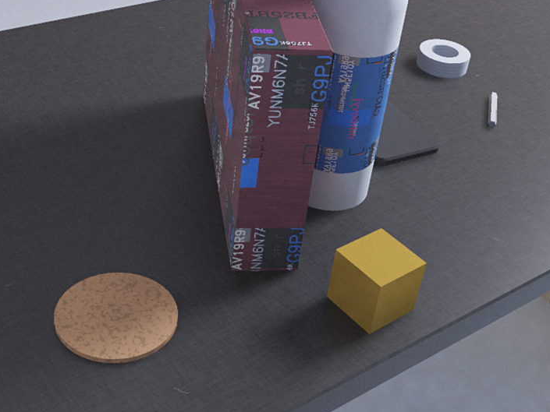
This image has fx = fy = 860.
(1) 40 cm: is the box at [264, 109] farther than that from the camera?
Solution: Yes
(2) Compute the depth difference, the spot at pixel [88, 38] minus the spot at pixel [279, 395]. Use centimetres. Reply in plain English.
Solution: The spot at pixel [88, 38] is farther by 37.7 cm.
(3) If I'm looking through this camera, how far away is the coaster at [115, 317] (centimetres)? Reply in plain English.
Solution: The camera is 61.5 cm from the coaster at [115, 317].
